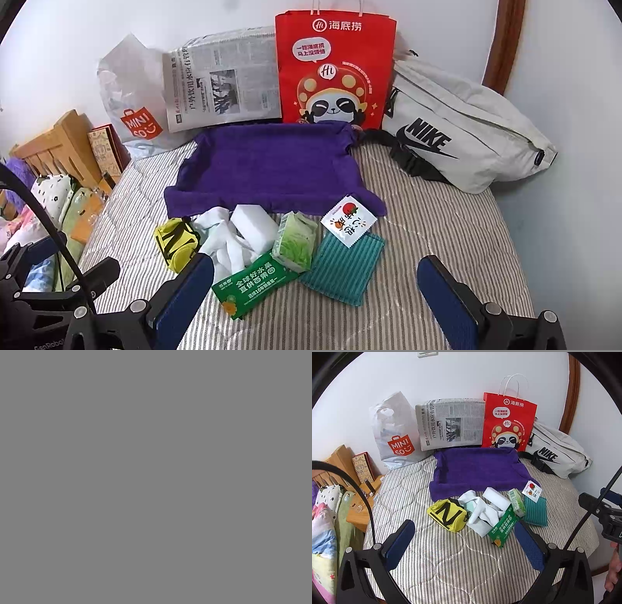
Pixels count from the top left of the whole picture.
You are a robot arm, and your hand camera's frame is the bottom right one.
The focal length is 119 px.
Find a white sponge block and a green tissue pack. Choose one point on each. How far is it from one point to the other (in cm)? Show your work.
White sponge block: at (496, 497), depth ≈ 31.6 cm
Green tissue pack: at (516, 501), depth ≈ 30.1 cm
Difference across the image ≈ 5.6 cm
Depth difference = 31.6 - 30.1 = 1.5 cm
Distance = sqrt(difference across the image^2 + depth difference^2) = sqrt(5.6^2 + 1.5^2) = 5.8 cm
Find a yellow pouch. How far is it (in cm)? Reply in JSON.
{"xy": [447, 515], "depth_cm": 31.3}
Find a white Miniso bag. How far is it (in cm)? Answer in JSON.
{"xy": [395, 433], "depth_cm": 32.2}
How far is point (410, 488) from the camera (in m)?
0.40
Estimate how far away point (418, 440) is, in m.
0.40
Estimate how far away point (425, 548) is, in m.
0.27
